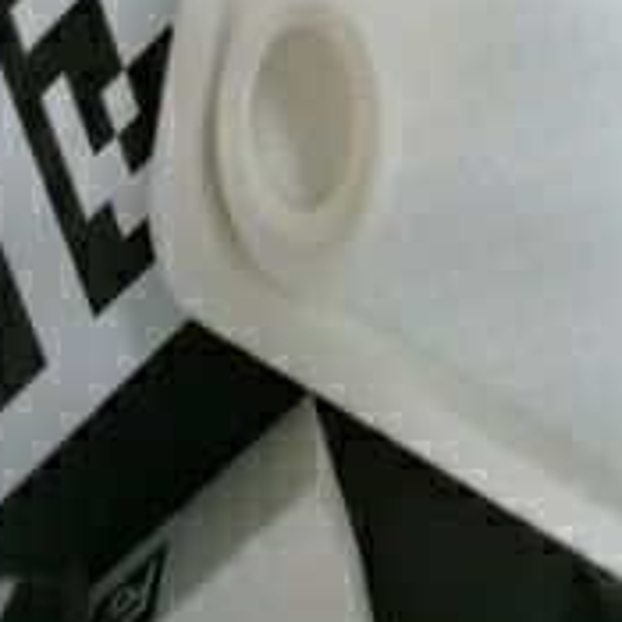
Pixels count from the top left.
The z-distance from the camera to the spot at pixel (396, 65) is 13 cm.
The camera sees the spot at pixel (364, 122) at a depth of 11 cm.
In the real scene, the spot at pixel (364, 122) and the spot at pixel (595, 19) are separated by 6 cm, point to point.
The 3D distance between the spot at pixel (396, 65) and the spot at pixel (211, 367) comes to 6 cm.
From the viewpoint of this photo, the spot at pixel (364, 581) is 13 cm away.
Looking through the camera, the spot at pixel (26, 72) is about 13 cm away.
